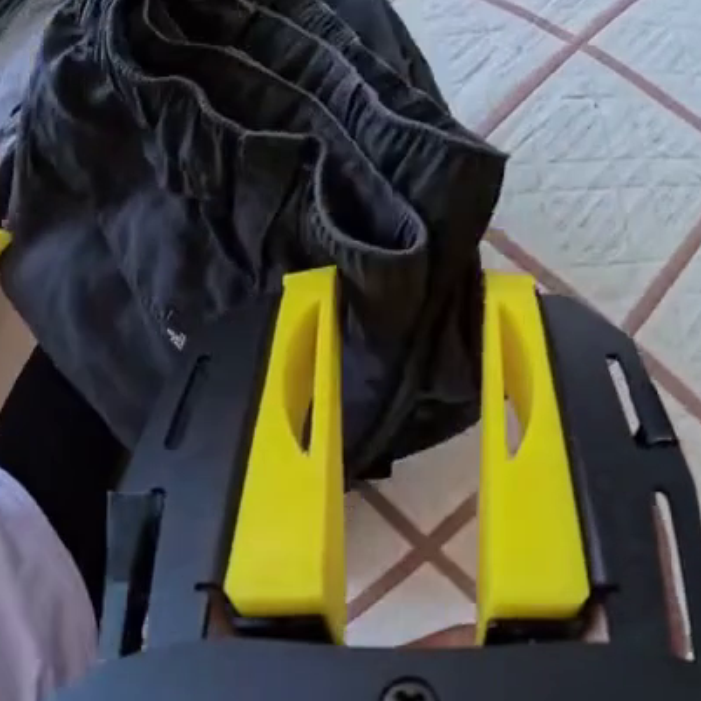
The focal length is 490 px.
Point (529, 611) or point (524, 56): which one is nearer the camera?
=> Point (529, 611)
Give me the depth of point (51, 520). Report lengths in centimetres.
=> 53.8 centimetres
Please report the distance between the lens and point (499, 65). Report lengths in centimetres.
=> 36.4 centimetres
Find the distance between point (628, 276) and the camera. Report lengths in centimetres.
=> 30.4 centimetres
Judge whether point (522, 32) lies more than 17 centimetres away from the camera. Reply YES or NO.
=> YES
